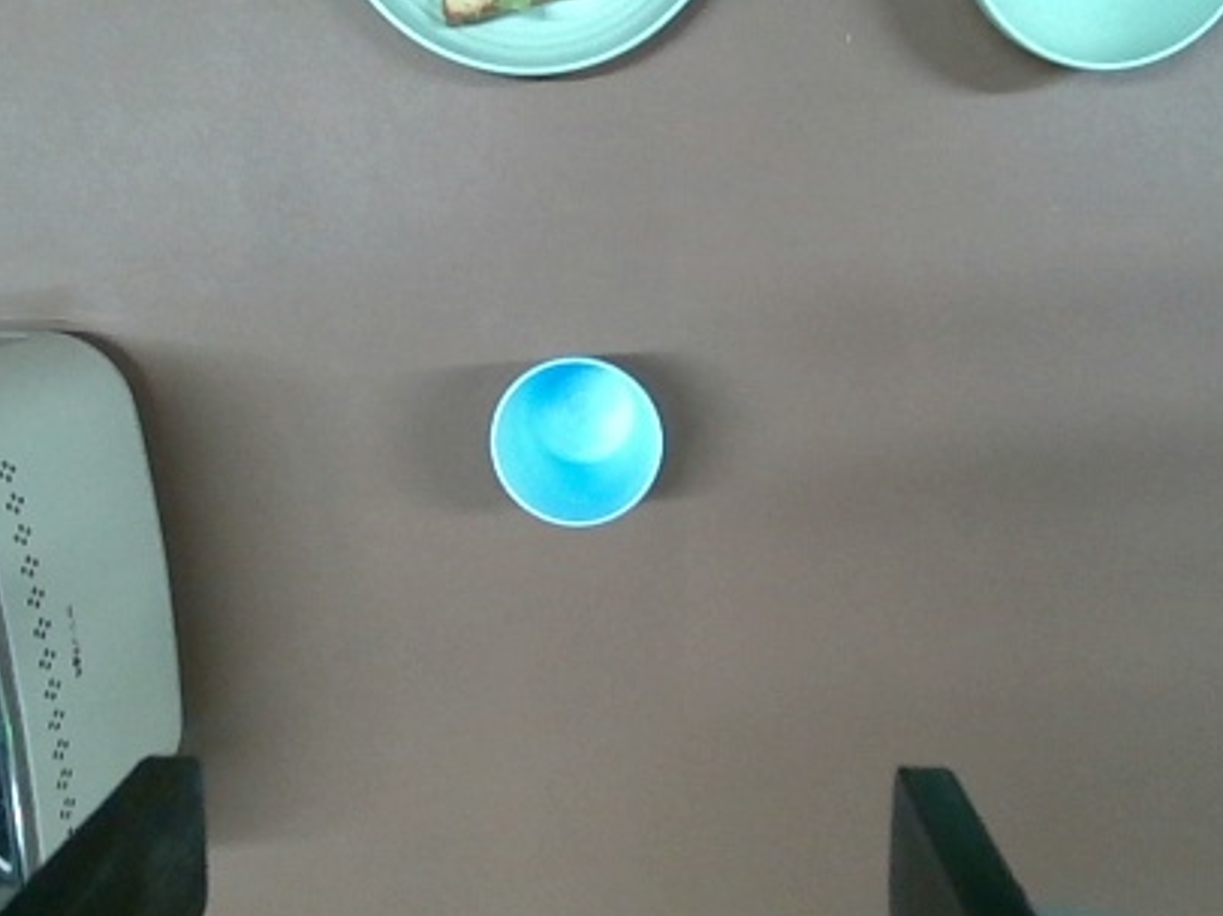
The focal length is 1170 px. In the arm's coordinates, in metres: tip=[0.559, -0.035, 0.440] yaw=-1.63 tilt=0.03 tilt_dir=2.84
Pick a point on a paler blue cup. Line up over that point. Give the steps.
Paler blue cup: at (576, 429)
Going straight down, the gripper lands at: (610, 413)
Gap right in the image: about -0.018 m
Gap up in the image: about -0.008 m
Image right, in the arm's axes = (cos(yaw), sin(yaw)) = (cos(-1.63), sin(-1.63)) = (-0.059, -0.998)
Image up, in the arm's axes = (-sin(yaw), cos(yaw)) = (0.998, -0.059)
Move = gap right * image right + gap up * image up = -0.018 * (-0.059, -0.998) + (-0.008) * (0.998, -0.059) = (-0.007, 0.018) m
Target = tip + move = (0.559, -0.035) + (-0.007, 0.018) = (0.552, -0.017) m
Length of the move = sqrt((-0.007)^2 + 0.018^2) = 0.019 m
Lined up before moving (within 0.02 m)? 0.019 < 0.02, so yes
